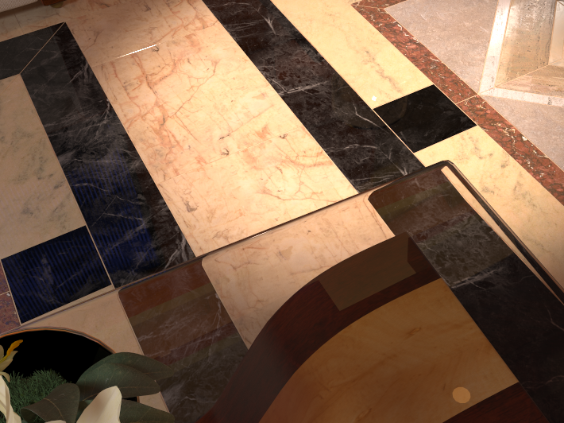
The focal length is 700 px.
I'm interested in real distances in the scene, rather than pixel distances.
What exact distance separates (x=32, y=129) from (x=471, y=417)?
177 centimetres

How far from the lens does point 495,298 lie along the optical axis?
1.21m

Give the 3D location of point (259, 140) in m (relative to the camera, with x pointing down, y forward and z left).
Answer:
(-0.22, 2.22, 0.07)

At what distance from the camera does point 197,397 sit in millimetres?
1130

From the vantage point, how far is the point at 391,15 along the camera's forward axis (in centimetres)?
262

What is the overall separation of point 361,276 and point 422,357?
19 centimetres

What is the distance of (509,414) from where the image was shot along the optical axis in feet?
3.51

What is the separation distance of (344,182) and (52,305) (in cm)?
87

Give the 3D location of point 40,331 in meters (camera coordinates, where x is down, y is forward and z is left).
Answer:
(0.18, 1.05, 0.35)

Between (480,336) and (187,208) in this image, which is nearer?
(480,336)

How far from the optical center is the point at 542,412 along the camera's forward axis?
3.50 feet

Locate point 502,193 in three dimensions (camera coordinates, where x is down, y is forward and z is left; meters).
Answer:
(-0.05, 2.01, -0.64)

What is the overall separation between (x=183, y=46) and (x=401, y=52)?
2.58 feet

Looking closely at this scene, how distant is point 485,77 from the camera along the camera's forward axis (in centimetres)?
235

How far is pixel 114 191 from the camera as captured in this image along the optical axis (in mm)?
2122

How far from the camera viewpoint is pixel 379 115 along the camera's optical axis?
2.26 metres

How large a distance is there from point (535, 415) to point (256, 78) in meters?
1.63

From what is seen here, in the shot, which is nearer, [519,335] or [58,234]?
[519,335]

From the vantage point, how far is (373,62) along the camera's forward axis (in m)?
2.44

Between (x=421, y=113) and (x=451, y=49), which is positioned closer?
(x=421, y=113)

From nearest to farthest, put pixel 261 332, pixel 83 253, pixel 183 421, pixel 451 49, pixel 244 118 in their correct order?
pixel 183 421, pixel 261 332, pixel 83 253, pixel 244 118, pixel 451 49

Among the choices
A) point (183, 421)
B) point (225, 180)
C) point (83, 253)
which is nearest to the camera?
point (183, 421)

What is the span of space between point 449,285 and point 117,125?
4.68 feet
